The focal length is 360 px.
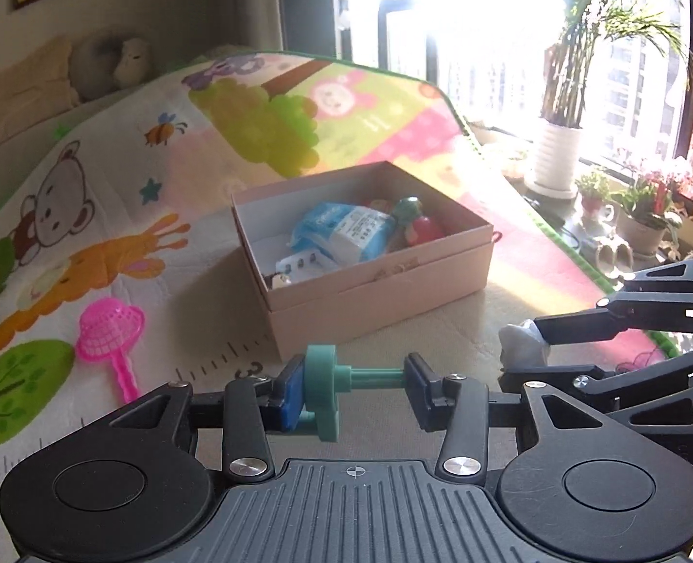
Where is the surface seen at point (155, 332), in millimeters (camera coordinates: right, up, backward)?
(-179, -48, -304)

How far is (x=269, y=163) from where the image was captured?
531 mm

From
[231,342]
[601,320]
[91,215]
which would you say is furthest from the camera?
[91,215]

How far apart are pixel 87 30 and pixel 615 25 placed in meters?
2.230

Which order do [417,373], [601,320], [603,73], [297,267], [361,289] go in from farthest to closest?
[603,73], [297,267], [361,289], [601,320], [417,373]

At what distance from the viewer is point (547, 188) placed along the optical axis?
1653 millimetres

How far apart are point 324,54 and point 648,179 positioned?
1407 mm

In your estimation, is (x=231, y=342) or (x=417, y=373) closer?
(x=417, y=373)

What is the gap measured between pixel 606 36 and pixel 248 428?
79.98 inches

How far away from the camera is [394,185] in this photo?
0.426m

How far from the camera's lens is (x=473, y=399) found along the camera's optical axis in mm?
86

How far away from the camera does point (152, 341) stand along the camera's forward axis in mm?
294

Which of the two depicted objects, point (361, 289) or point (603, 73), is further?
point (603, 73)

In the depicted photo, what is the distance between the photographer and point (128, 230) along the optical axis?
0.505 metres

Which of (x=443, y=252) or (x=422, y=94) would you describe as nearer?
(x=443, y=252)

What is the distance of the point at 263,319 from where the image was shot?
0.313m

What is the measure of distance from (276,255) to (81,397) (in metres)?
0.249

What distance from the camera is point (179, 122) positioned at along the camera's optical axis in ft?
1.720

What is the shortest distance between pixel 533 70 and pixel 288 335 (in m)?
2.348

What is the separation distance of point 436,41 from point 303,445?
296.8cm

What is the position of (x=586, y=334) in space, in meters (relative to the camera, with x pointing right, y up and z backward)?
(0.147, -0.034, -0.187)

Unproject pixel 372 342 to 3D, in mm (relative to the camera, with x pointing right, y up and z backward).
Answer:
(21, -49, -284)

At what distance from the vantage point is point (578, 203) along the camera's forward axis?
5.293ft
